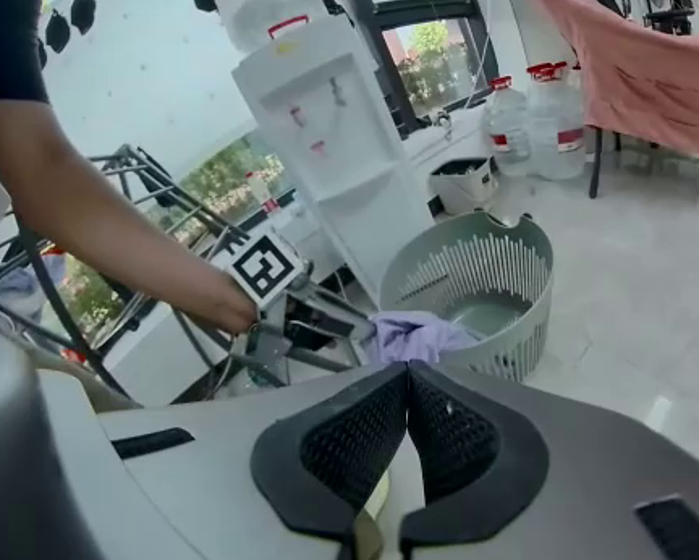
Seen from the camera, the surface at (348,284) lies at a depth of 112.6 cm.
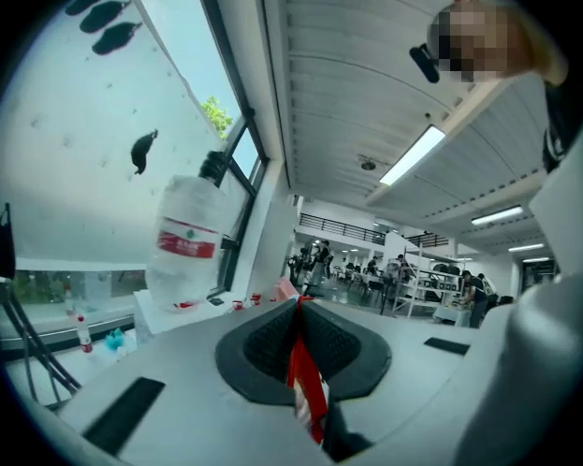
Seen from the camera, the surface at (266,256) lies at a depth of 197.2 cm.
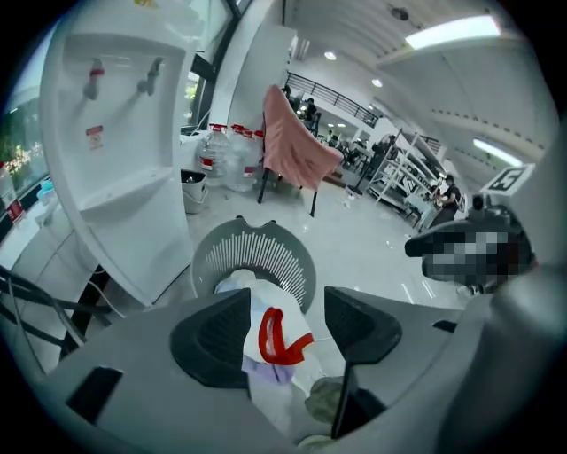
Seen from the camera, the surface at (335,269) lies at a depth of 81.6 cm.
